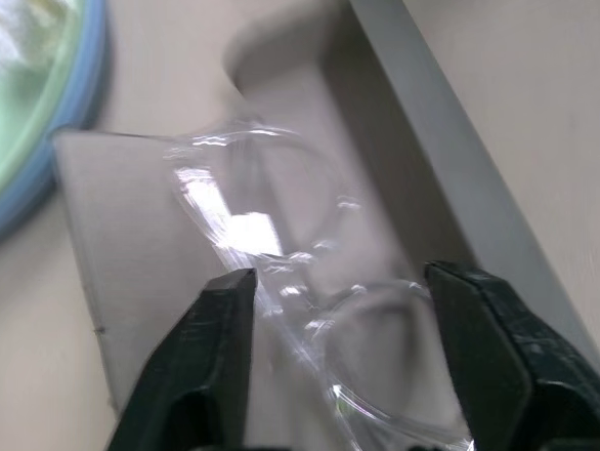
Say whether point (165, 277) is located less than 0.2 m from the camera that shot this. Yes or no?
yes
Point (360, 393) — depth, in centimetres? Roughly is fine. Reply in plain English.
Seen from the camera, point (360, 393) lies at a depth of 11 cm.
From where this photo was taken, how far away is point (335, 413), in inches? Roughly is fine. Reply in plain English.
In camera coordinates, point (335, 413) has a depth of 5 in.
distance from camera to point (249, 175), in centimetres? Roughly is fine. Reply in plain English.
The camera sees point (249, 175) at a depth of 14 cm.
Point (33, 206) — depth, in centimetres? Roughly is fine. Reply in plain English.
In this image, the depth of point (33, 206) is roughly 16 cm.
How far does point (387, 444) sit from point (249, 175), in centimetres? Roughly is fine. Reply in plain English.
Straight-line distance, point (249, 175) to point (387, 444): 9 cm.
